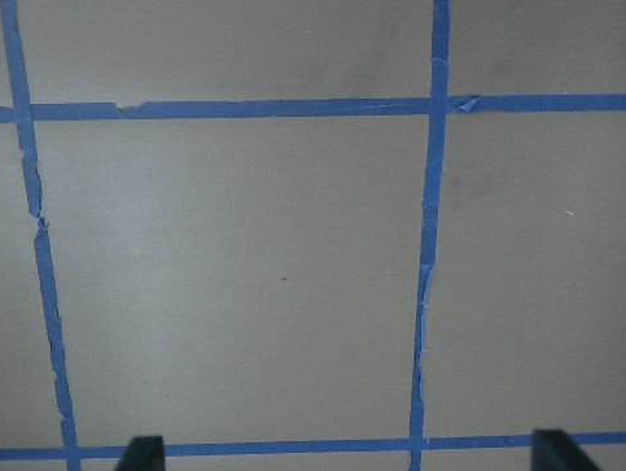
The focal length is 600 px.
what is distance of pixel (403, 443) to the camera 432 millimetres
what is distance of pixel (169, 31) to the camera 336 millimetres
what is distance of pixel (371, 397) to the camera 419 millimetres
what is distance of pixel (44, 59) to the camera 338 millimetres
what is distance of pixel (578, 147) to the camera 370 millimetres
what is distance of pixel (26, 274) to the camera 378 millimetres
